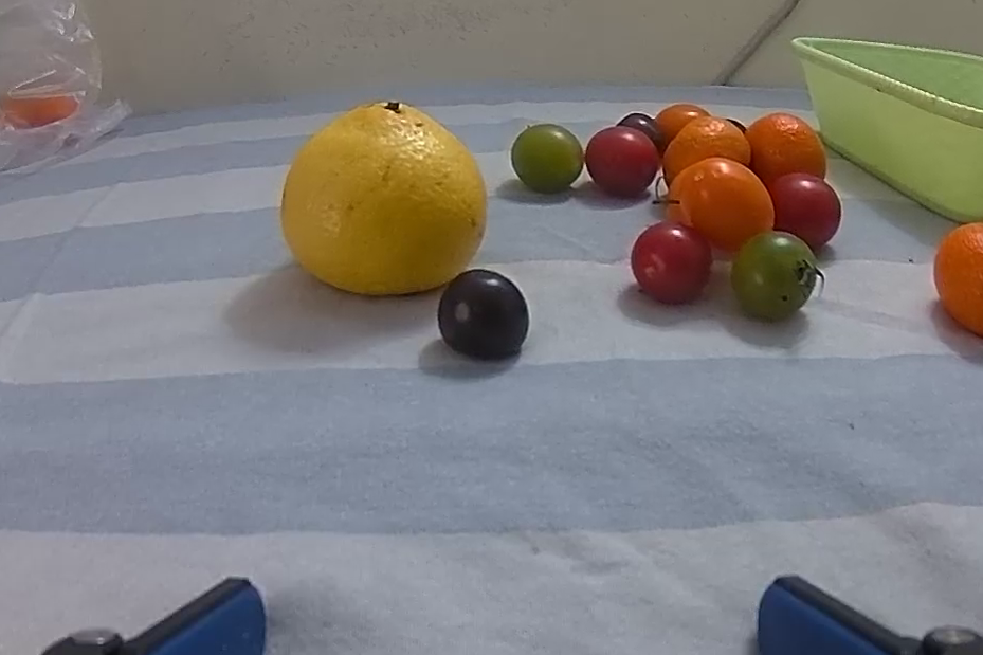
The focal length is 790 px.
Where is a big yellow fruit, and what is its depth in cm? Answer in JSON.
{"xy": [382, 203], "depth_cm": 21.8}
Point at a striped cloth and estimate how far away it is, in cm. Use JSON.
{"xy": [17, 418], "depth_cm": 19.7}
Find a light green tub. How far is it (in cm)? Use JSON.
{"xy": [976, 137], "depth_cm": 26.1}
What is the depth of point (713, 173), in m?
0.234
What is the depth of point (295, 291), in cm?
25.0
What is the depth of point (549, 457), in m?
0.185
